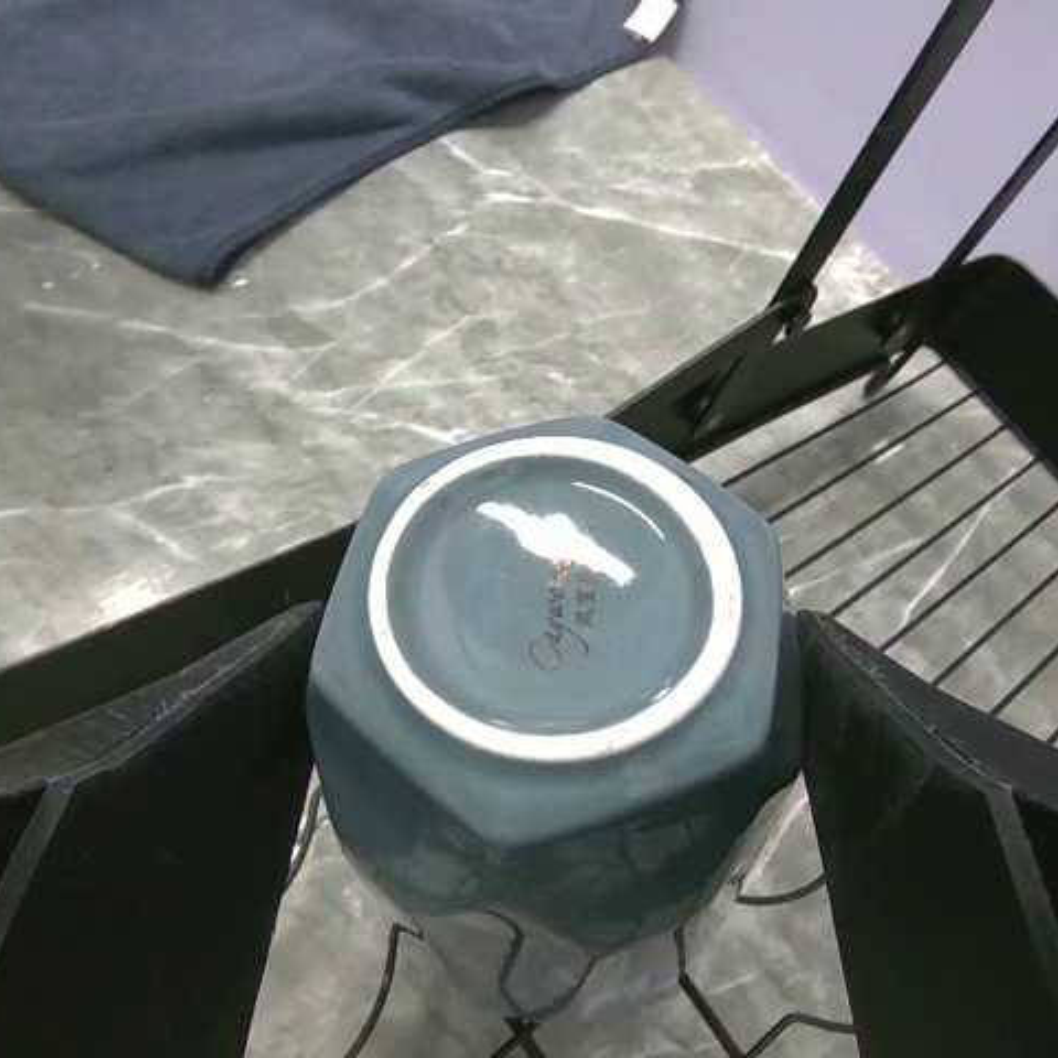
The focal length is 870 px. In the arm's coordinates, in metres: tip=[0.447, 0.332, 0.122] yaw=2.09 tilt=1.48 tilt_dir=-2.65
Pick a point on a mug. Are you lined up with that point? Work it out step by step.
Mug: at (554, 693)
Spot straight below the gripper: (557, 631)
Error right in the image ≈ -0.007 m
Error up in the image ≈ -0.027 m
Image right, in the arm's axes = (cos(yaw), sin(yaw)) = (cos(2.09), sin(2.09)) = (-0.496, 0.868)
Image up, in the arm's axes = (-sin(yaw), cos(yaw)) = (-0.868, -0.496)
Move = error right × image right + error up × image up = -0.007 × (-0.496, 0.868) + (-0.027) × (-0.868, -0.496) = (0.027, 0.007) m
Target = tip + move = (0.447, 0.332) + (0.027, 0.007) = (0.474, 0.339) m
Distance to move = √(0.027² + 0.007²) = 0.028 m
Lined up (within 0.02 m)? 0.028 ≥ 0.02, so no
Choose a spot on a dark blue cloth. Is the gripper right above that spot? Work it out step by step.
Dark blue cloth: at (177, 126)
Spot straight below the gripper: (557, 631)
Error right in the image ≈ -0.134 m
Error up in the image ≈ 0.237 m
Image right, in the arm's axes = (cos(yaw), sin(yaw)) = (cos(2.09), sin(2.09)) = (-0.496, 0.868)
Image up, in the arm's axes = (-sin(yaw), cos(yaw)) = (-0.868, -0.496)
Move = error right × image right + error up × image up = -0.134 × (-0.496, 0.868) + 0.237 × (-0.868, -0.496) = (-0.139, -0.234) m
Target = tip + move = (0.447, 0.332) + (-0.139, -0.234) = (0.308, 0.098) m
Distance to move = √((-0.139)² + (-0.234)²) = 0.272 m
Lined up (within 0.02 m)? 0.272 ≥ 0.02, so no
